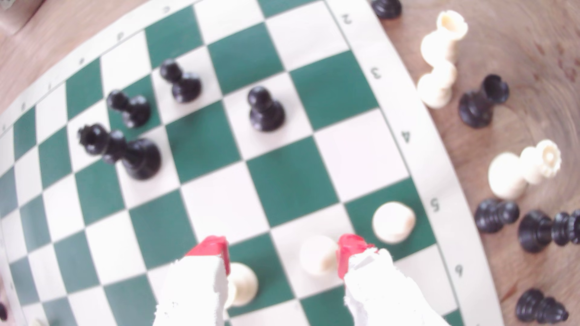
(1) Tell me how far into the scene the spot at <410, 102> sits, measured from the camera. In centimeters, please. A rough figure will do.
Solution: About 18cm from the camera.
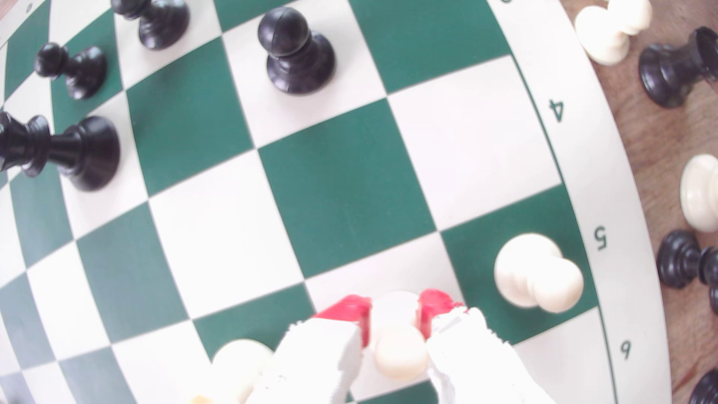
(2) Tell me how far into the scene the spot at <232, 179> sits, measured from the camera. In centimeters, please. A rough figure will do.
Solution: About 12cm from the camera.
